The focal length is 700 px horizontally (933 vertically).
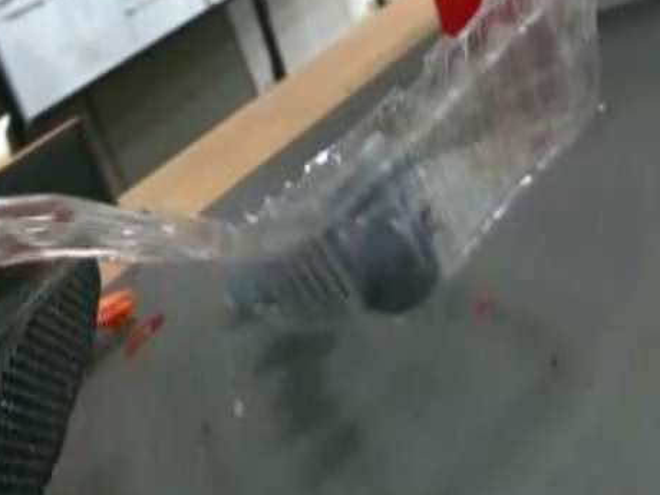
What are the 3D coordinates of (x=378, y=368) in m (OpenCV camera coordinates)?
(0.016, 0.029, 0.232)

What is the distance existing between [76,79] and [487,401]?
2328 mm

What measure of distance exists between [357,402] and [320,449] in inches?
0.71

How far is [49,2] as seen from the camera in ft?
7.337

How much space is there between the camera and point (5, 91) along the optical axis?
2215 mm

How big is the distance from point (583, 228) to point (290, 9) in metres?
2.879

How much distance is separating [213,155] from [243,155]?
0.238 feet

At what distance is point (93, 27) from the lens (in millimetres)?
2324

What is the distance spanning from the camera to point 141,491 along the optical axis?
9.55 inches

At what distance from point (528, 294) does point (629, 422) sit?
62mm

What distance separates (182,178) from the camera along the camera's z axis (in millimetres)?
621

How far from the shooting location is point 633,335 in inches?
7.35

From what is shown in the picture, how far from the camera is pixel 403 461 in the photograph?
0.191 m

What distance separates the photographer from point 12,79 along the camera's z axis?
2.182 metres

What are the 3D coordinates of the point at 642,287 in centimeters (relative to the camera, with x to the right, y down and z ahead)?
(8.9, 0.8, 20.0)

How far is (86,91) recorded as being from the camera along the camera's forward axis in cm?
233.3

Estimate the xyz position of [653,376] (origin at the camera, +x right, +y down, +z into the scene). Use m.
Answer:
(0.079, 0.023, 0.172)
